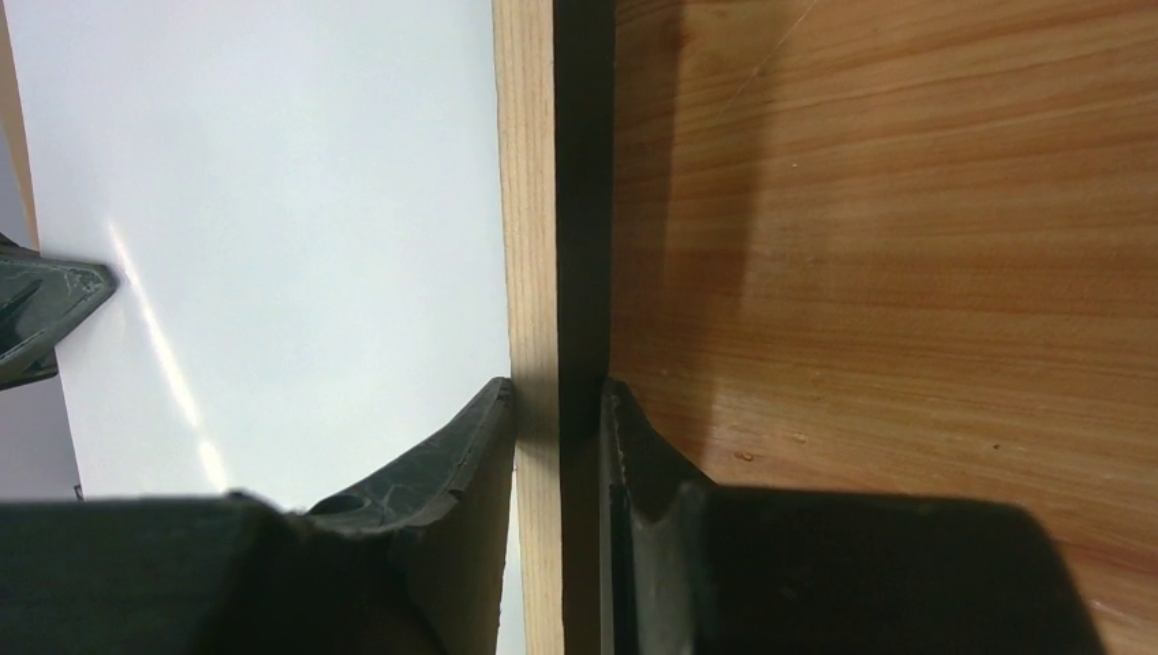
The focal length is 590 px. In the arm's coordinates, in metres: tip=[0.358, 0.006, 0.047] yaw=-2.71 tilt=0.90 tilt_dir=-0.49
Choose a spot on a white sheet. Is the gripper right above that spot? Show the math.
White sheet: at (273, 206)
Where the gripper would land: (626, 364)
Error right in the picture: about -0.142 m
Error up in the picture: about 0.048 m
Picture right, in the arm's axes = (cos(yaw), sin(yaw)) = (cos(-2.71), sin(-2.71)) = (-0.908, -0.418)
Picture up, in the arm's axes = (-sin(yaw), cos(yaw)) = (0.418, -0.908)
Move = error right * picture right + error up * picture up = -0.142 * (-0.908, -0.418) + 0.048 * (0.418, -0.908) = (0.149, 0.016) m
Target = tip + move = (0.358, 0.006) + (0.149, 0.016) = (0.507, 0.022) m
Length of the move = sqrt(0.149^2 + 0.016^2) = 0.150 m
Lined up (within 0.02 m)? 0.150 >= 0.02, so no
